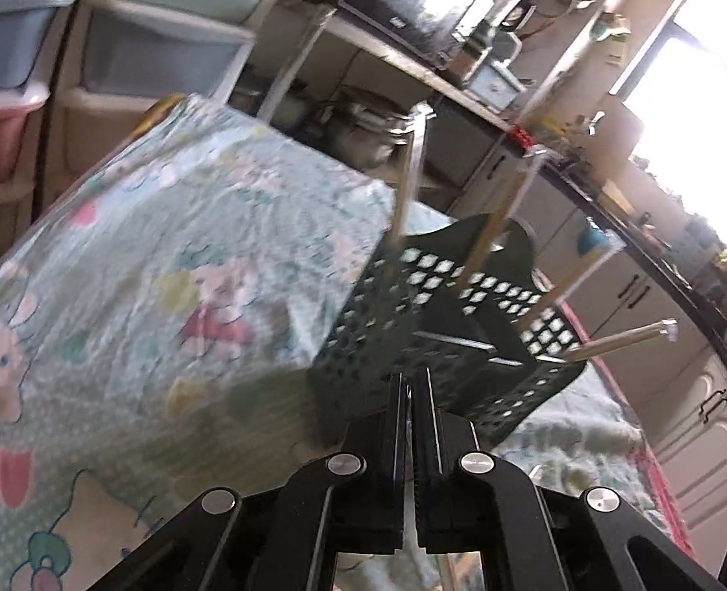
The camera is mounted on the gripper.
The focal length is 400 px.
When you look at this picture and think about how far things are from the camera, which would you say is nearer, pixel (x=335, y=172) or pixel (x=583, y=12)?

Pixel (x=335, y=172).

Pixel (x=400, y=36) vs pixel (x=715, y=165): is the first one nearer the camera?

Yes.

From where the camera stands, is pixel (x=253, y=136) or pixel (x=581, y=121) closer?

I'd say pixel (x=253, y=136).

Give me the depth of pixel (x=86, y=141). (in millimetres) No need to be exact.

Depth: 516 mm.

